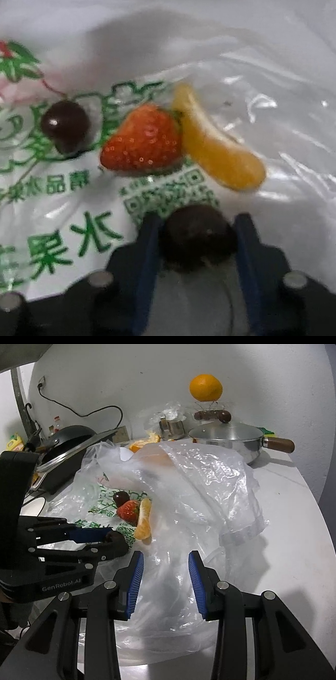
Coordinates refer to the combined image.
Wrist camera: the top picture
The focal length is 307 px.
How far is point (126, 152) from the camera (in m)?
0.132
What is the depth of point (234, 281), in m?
0.121
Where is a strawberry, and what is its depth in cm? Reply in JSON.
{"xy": [143, 142], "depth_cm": 13.1}
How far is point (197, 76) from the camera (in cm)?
15.7
